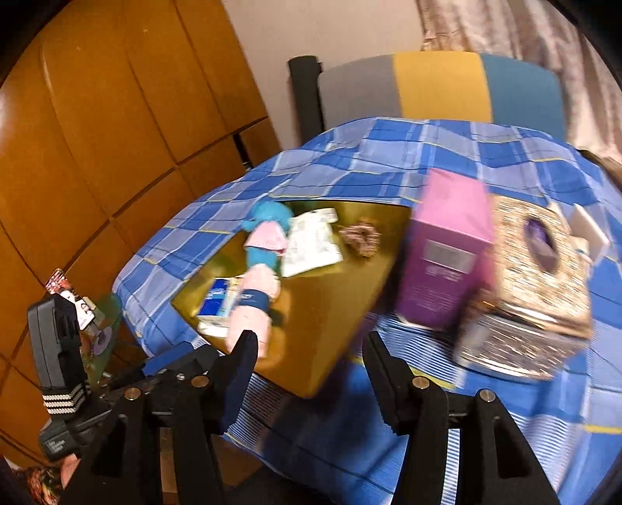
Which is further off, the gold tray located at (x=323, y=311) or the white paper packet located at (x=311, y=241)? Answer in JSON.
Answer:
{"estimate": "white paper packet"}
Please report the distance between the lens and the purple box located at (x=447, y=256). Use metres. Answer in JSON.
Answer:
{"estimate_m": 0.151}
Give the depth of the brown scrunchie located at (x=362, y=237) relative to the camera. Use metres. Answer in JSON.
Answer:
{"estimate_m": 0.328}
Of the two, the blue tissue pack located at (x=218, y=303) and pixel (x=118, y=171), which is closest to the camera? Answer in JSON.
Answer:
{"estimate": "blue tissue pack located at (x=218, y=303)"}
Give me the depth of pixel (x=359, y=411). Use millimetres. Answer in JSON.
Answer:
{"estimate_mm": 188}
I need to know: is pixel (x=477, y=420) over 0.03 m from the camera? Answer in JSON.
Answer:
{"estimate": true}
